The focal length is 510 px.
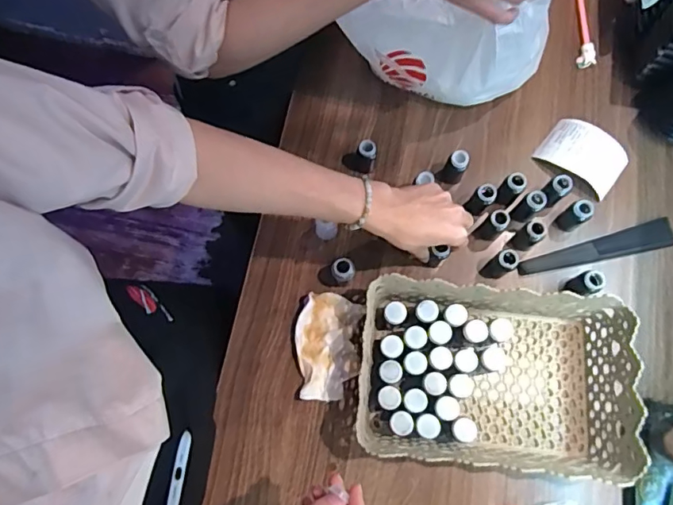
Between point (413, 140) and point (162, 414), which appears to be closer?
point (162, 414)

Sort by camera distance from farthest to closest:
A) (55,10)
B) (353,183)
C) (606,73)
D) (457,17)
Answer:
(55,10) → (606,73) → (457,17) → (353,183)

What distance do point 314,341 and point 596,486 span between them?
14.45 inches

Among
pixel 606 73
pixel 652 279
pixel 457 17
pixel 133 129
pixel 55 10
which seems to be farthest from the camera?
pixel 55 10

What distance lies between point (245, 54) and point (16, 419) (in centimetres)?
40.3

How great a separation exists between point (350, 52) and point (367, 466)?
1.875 ft

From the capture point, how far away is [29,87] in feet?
0.957

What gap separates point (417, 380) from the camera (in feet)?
1.954

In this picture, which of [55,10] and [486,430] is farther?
[55,10]

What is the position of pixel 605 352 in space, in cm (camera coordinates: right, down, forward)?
(31.6, 11.8, 61.1)

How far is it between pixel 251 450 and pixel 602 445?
0.409 metres

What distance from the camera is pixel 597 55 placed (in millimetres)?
766

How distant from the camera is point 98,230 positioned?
1565mm

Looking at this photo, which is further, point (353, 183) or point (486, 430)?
point (486, 430)

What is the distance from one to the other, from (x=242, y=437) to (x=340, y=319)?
0.618 ft

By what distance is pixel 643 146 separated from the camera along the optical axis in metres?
0.739

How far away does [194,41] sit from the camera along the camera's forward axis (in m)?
0.510

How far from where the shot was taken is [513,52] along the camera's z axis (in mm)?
622

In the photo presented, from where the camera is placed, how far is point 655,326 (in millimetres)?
665

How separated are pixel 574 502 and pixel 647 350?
21.2 centimetres

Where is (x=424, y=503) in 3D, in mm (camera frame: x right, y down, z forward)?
(103, 294, 607)

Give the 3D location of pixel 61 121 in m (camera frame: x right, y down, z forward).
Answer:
(-0.176, -0.083, 0.315)

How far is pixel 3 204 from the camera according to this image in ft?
0.987
